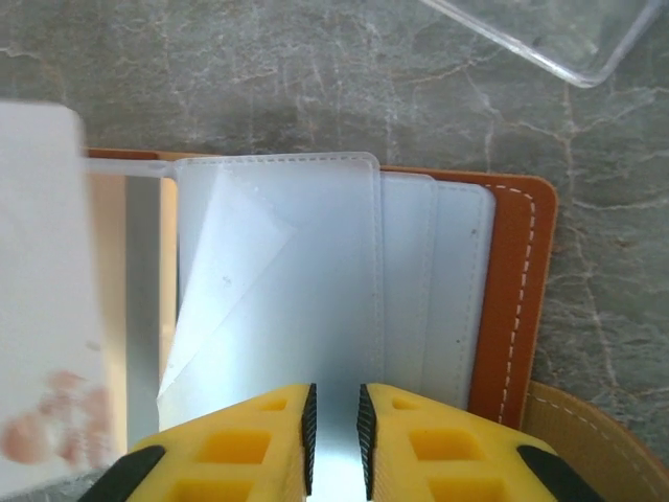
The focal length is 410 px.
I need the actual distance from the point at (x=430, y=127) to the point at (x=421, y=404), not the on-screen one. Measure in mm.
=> Roughly 56 mm in a straight line.
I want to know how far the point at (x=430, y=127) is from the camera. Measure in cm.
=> I'd estimate 8.7 cm.
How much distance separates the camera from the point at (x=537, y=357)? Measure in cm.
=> Roughly 8.3 cm.
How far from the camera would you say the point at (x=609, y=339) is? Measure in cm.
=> Looks like 7.8 cm.
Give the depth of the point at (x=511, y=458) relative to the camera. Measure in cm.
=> It's 6.0 cm away.
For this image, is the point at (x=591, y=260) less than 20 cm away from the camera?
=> Yes.
